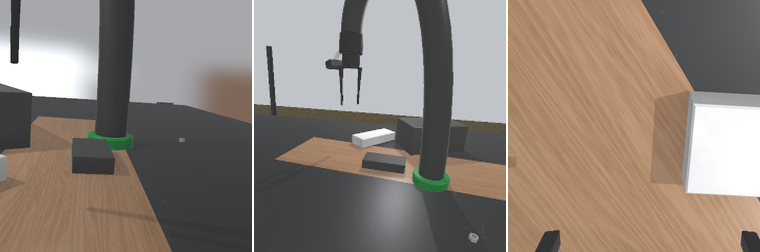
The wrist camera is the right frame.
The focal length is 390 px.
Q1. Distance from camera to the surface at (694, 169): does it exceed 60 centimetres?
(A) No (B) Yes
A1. A

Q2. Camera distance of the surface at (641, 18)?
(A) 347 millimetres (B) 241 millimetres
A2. B

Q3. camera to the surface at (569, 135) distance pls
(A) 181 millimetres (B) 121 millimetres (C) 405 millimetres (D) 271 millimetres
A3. D

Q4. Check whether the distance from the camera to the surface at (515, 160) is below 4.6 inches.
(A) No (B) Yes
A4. A

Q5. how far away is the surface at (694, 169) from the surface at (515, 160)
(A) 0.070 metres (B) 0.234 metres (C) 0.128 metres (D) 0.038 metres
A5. C

